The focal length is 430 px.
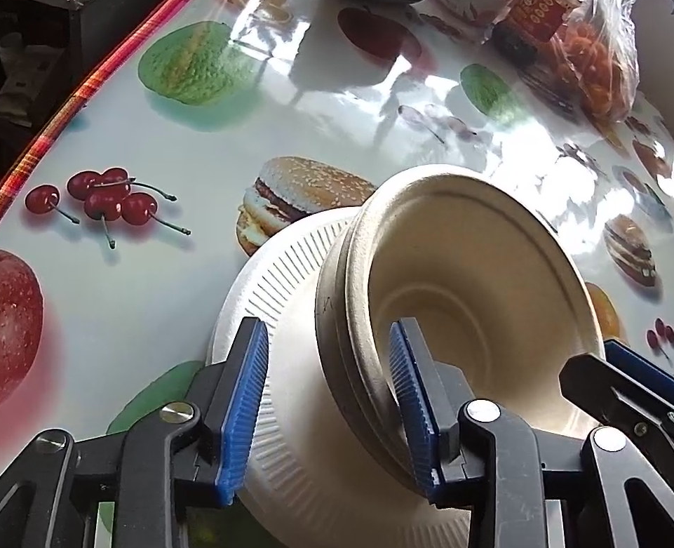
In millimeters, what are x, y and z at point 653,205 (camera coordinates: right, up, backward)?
(389, 70, -420)

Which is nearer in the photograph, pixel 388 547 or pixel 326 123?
pixel 388 547

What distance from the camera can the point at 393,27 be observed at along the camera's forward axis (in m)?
0.357

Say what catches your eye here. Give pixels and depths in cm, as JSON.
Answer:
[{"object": "table", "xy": [188, 143], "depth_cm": 21.9}]

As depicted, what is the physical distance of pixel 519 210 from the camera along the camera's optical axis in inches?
6.94

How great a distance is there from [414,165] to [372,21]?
0.177 meters

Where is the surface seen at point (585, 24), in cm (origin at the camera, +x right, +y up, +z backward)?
(31.8, 30.0, -40.7)

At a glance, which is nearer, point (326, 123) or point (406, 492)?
point (406, 492)

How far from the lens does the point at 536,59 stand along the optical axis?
439 mm

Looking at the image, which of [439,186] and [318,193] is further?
[318,193]

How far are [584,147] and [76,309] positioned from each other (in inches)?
18.64

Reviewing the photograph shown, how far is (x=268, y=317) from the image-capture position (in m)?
0.170

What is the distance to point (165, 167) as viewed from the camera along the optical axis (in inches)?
8.20

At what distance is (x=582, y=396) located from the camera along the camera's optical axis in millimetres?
136

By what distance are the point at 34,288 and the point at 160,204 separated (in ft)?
0.248

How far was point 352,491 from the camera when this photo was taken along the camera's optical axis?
0.152 metres

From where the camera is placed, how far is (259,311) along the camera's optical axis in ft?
0.550

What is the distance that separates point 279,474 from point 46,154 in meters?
0.192
